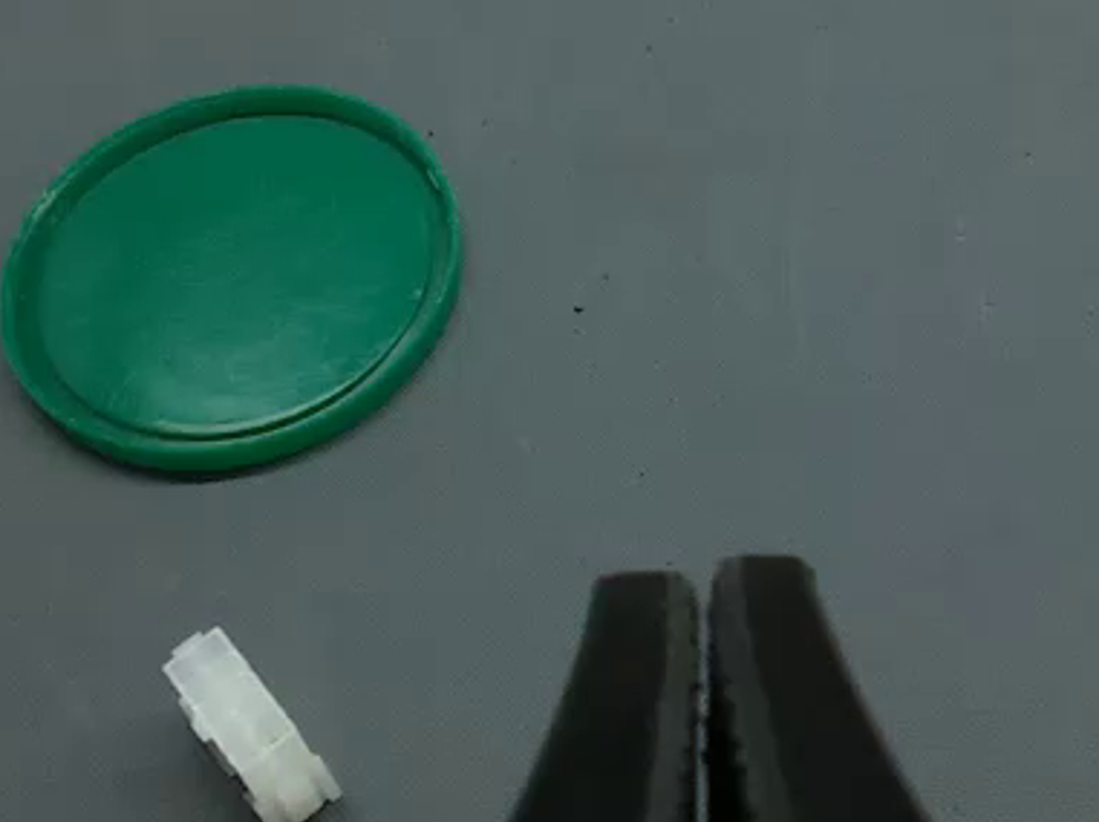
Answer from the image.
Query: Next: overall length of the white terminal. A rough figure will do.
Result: 0.03 m
